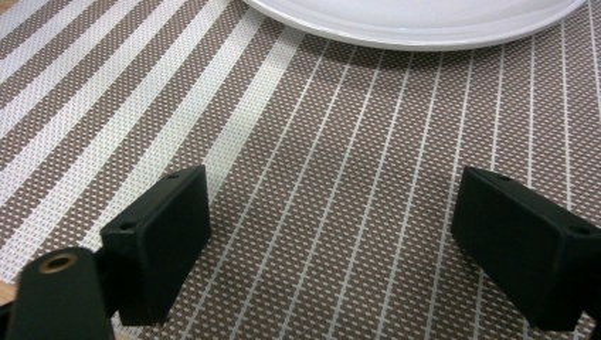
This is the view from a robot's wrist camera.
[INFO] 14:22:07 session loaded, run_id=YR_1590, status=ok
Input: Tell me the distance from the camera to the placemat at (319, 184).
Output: 10.9 cm
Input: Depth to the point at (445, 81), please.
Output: 13.2 cm
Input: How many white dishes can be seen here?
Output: Just one.
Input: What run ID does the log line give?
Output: YR_1590
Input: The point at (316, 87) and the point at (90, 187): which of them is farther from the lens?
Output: the point at (316, 87)
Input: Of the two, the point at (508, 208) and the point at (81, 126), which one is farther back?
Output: the point at (81, 126)
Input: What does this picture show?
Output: It shows a robot gripper's dark fingers over a striped brown and white woven mat, with part of a white dish at the top.
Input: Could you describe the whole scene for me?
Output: A woven brown mat with pale stripes covers most of the view, with wide stripes on the left and thin lines across the rest. The edge of a glossy white dish shows at the top. Two dark gripper fingers reach in from the lower left and right.
